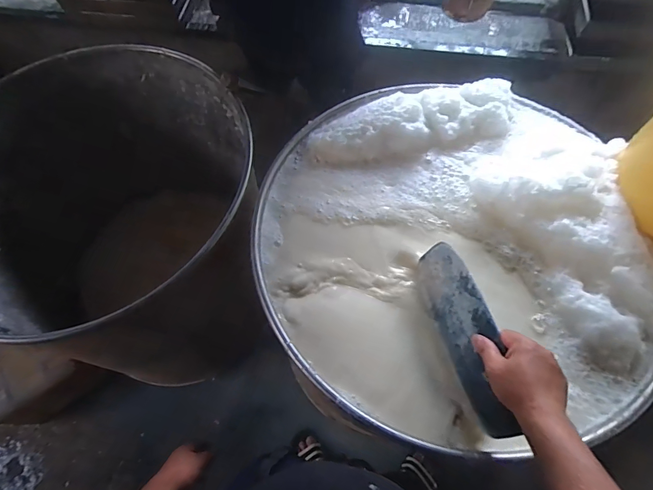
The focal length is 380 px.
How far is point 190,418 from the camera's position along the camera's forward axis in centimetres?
126.3

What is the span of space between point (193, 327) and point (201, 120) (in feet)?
2.18

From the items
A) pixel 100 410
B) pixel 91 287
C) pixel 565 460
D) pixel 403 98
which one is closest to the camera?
pixel 565 460

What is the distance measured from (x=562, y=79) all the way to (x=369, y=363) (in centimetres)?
150.2

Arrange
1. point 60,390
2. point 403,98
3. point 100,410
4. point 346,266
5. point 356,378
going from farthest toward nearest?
1. point 100,410
2. point 60,390
3. point 403,98
4. point 346,266
5. point 356,378

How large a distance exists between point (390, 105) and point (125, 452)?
4.334 ft

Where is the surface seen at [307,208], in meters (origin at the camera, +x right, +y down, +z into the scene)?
(-0.044, -0.079, 0.829)

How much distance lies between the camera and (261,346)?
4.343 feet

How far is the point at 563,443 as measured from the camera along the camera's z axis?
0.45 meters

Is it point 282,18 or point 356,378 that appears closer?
point 356,378

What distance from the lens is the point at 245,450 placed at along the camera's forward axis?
1.25 m

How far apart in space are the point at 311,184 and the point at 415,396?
0.48 metres

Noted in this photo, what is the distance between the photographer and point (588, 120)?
163.3cm

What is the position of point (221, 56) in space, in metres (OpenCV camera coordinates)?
(-0.483, -0.856, 1.693)

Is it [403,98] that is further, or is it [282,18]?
[282,18]

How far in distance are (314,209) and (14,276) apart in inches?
35.54

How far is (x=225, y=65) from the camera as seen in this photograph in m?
1.69

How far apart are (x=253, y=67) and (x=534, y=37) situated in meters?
1.17

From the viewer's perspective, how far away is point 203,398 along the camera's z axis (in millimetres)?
1284

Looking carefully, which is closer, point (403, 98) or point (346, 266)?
point (346, 266)

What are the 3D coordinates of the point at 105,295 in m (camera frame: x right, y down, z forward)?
(-0.881, 0.202, 1.445)

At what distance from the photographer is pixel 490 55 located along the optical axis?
157.0cm

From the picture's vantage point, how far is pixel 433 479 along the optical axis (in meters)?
1.24
